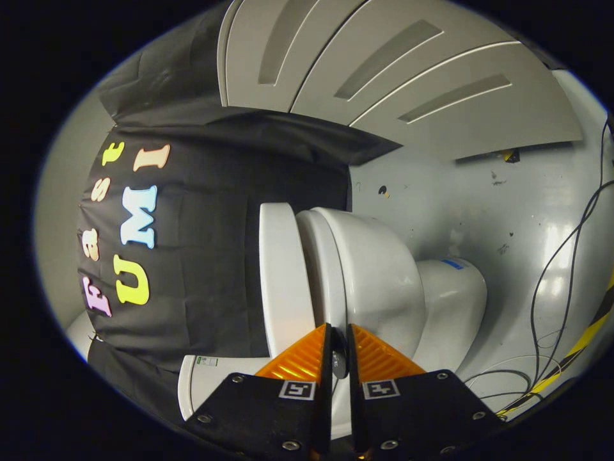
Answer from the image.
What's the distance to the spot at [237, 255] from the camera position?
96.3 cm
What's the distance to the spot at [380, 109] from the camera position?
22.2 cm
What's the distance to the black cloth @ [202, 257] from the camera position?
93.5 cm
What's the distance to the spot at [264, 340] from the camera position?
95.9 cm
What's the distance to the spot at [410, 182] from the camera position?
52.3 cm
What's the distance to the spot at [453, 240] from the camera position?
38.0 cm
